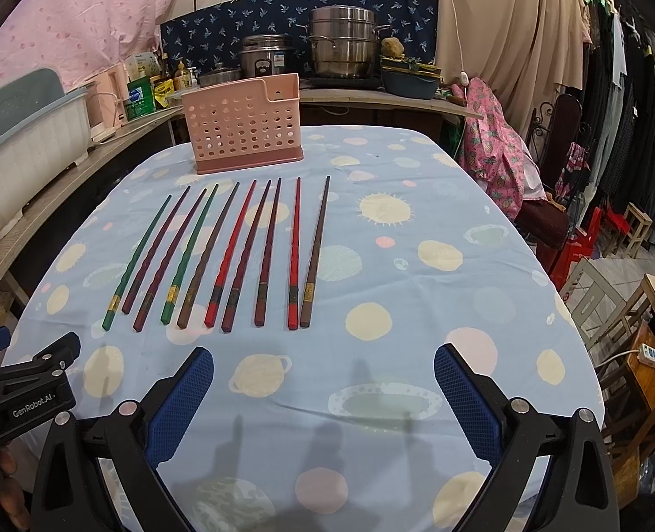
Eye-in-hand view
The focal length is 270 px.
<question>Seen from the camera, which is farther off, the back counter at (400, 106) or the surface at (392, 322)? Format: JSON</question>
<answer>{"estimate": "back counter at (400, 106)"}</answer>
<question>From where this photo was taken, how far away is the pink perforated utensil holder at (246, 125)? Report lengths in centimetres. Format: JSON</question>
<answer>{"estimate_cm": 36.9}</answer>
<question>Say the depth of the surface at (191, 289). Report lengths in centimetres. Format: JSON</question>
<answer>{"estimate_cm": 22.4}</answer>
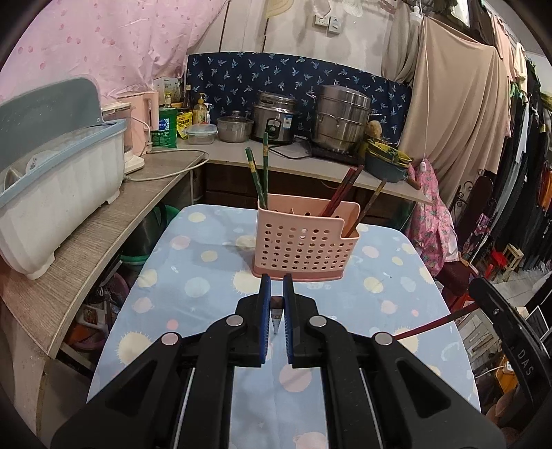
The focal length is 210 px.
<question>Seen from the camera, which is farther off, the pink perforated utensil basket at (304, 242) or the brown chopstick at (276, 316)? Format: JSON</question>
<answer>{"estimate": "pink perforated utensil basket"}</answer>
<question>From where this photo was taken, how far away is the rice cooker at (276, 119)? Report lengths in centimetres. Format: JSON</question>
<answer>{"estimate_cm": 95.2}</answer>
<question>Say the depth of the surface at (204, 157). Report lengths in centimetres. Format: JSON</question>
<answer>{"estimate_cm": 74.2}</answer>
